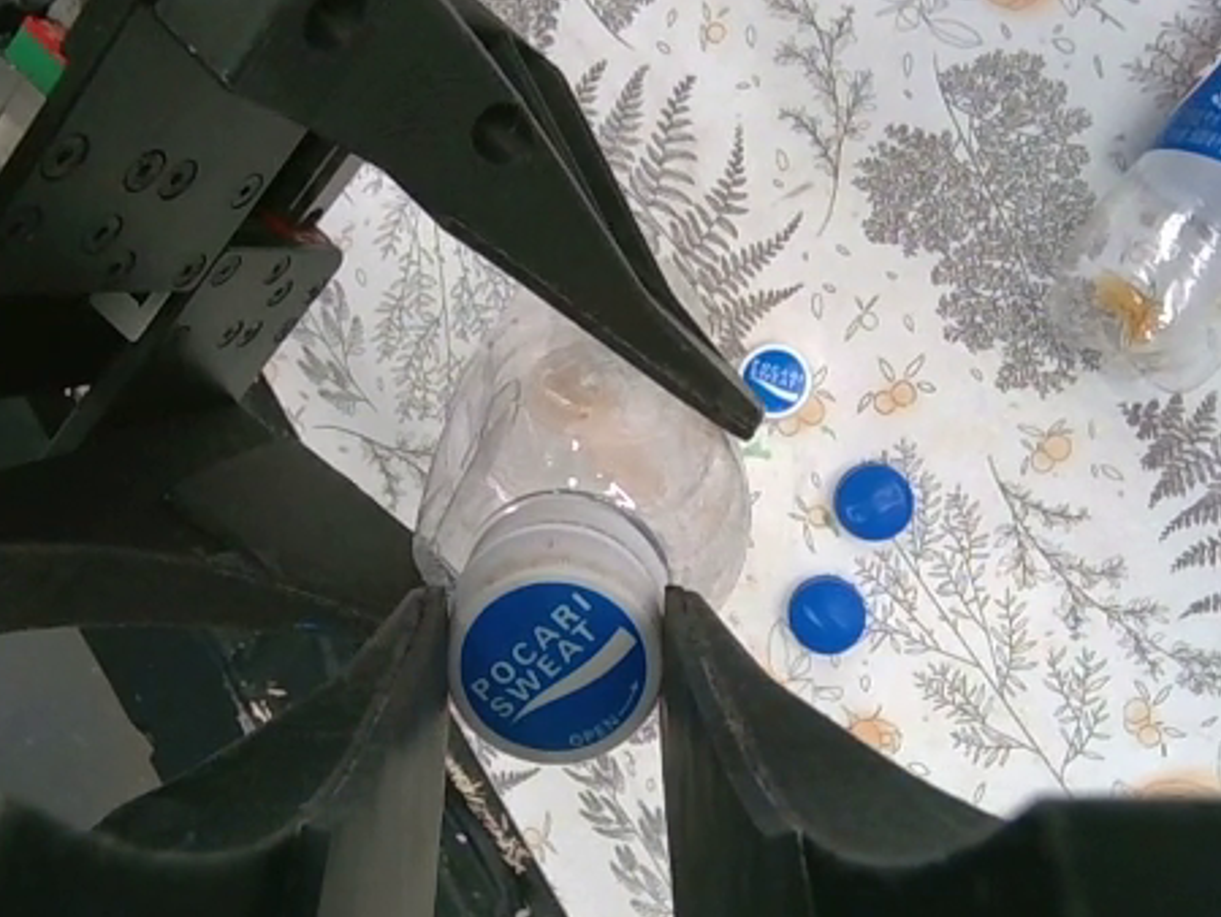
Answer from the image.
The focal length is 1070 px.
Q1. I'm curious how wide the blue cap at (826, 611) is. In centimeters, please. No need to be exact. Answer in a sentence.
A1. A grasp on the blue cap at (826, 611) requires a jaw opening of about 3 cm.

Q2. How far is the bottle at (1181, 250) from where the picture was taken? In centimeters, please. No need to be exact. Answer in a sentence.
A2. The bottle at (1181, 250) sits 37 cm from the camera.

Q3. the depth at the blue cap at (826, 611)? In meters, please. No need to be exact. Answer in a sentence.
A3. Measured from the camera, the blue cap at (826, 611) is 0.42 m away.

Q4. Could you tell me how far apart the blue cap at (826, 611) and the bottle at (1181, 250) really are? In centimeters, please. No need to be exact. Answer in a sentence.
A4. The distance of the blue cap at (826, 611) from the bottle at (1181, 250) is about 18 cm.

